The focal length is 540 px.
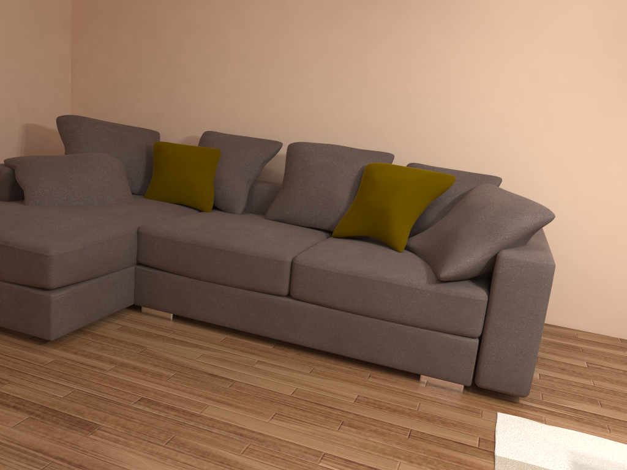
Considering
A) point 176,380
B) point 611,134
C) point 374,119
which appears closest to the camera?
point 176,380

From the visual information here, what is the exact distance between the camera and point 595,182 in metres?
3.67

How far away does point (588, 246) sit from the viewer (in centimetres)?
375

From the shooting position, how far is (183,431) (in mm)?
2197

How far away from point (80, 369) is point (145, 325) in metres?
0.60

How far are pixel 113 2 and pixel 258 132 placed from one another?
174 cm

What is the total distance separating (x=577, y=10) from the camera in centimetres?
354

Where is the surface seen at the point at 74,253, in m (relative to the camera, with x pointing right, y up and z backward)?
(-1.22, -0.10, -2.78)

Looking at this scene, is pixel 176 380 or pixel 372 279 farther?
pixel 372 279

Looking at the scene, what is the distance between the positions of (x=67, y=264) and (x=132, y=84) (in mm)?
2509

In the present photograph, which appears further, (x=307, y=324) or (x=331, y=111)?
(x=331, y=111)

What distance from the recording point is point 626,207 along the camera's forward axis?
3.64 metres

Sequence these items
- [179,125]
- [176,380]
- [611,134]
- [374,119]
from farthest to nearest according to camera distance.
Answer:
1. [179,125]
2. [374,119]
3. [611,134]
4. [176,380]

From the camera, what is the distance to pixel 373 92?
407 centimetres

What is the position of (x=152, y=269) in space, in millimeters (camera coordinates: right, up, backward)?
(-966, -207, -3251)

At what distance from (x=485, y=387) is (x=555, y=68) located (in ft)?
7.31

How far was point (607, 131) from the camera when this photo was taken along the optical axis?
3596 mm

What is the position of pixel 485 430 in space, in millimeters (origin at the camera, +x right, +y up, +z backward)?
(769, -876, -2432)

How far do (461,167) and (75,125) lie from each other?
2.86 metres

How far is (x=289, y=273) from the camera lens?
296 cm

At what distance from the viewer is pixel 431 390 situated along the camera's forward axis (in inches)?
108

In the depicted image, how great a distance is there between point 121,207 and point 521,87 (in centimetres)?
281

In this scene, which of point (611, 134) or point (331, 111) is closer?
point (611, 134)
